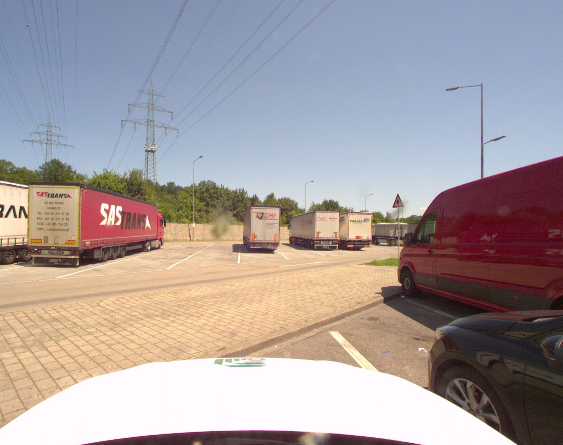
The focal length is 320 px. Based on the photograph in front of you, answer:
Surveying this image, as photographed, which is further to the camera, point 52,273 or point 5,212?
point 5,212

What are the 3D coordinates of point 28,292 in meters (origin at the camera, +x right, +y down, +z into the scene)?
(-7.12, 1.93, 7.90)

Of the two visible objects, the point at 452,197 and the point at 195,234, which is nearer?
the point at 452,197

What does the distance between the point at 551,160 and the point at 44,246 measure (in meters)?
17.3

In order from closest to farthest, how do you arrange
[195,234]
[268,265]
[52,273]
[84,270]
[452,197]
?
1. [452,197]
2. [52,273]
3. [84,270]
4. [268,265]
5. [195,234]

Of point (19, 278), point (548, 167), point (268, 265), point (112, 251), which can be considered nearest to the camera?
point (548, 167)

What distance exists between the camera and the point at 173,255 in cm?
2206

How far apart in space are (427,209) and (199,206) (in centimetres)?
4781

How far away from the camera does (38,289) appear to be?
8.37m

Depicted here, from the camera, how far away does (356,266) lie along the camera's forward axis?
591 inches

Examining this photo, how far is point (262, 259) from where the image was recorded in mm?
21818

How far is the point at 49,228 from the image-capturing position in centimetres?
1356

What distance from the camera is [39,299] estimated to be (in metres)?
6.81

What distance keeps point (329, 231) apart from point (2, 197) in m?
26.6

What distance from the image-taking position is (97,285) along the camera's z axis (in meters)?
9.12

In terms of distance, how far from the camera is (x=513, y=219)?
5.26 meters

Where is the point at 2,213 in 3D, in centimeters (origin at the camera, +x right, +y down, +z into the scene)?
(-1346, -45, 1355)

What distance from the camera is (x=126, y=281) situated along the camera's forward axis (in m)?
10.1

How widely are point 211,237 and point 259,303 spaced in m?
44.9

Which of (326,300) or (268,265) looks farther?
(268,265)

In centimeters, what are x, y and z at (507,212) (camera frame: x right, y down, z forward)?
(336, -13, 540)

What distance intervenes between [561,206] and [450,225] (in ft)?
7.74

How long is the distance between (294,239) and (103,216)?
30.2m
